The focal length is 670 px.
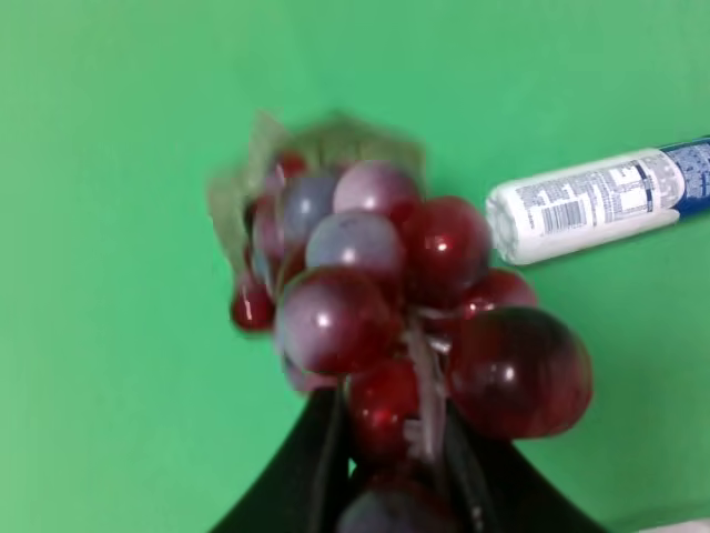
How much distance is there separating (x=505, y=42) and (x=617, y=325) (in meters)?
0.195

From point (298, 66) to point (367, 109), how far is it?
0.048 m

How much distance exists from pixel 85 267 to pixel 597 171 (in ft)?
0.983

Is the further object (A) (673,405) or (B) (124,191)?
(A) (673,405)

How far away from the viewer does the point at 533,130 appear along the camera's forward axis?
16.86 inches

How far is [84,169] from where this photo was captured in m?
0.387

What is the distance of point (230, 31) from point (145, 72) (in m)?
0.054

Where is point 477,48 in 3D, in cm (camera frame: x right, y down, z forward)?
(7.7, -13.2, 41.9)

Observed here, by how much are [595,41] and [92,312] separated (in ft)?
1.145

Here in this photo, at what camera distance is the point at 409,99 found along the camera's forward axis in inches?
16.32

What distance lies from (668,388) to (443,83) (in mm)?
249

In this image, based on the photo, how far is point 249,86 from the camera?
39.9cm

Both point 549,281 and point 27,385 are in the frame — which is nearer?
point 27,385

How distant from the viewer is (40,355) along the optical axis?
388 millimetres

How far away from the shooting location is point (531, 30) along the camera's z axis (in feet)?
1.391

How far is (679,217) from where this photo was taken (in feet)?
1.334

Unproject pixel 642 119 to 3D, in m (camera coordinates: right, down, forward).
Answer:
(0.187, -0.093, 0.439)

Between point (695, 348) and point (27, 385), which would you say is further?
point (695, 348)

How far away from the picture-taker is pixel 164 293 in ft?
1.304

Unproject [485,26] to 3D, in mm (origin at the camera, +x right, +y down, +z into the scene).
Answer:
(81, -146, 419)

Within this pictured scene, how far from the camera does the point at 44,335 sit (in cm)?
38.8
